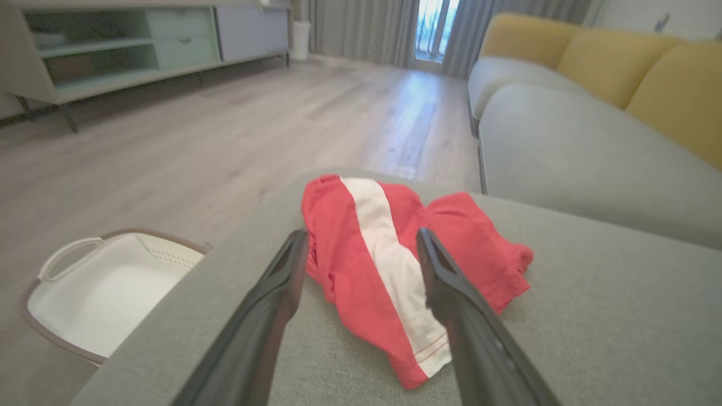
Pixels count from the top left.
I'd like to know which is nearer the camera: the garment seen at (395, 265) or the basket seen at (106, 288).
The garment.
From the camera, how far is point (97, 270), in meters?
0.547 meters.
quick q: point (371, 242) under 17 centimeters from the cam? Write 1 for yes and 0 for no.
0
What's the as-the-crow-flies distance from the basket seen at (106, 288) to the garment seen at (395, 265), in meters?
0.633 meters.
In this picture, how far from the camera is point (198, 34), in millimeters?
1632 millimeters.
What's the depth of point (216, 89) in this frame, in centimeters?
187.2 centimeters.
